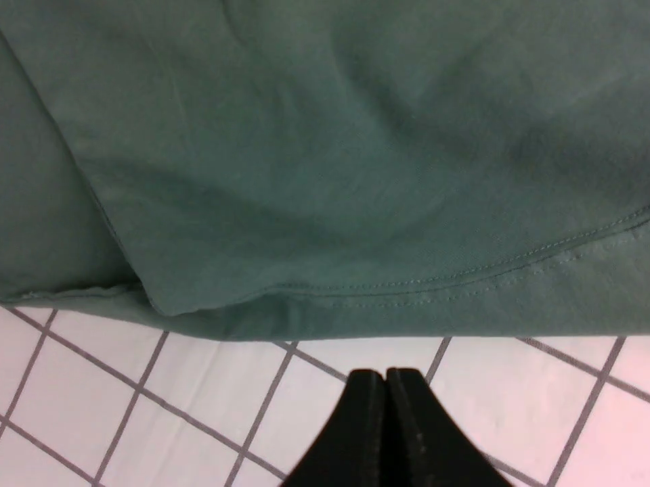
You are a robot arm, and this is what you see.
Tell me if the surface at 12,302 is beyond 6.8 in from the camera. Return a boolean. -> true
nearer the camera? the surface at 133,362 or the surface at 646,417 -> the surface at 646,417
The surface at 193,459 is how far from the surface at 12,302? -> 3.7 in
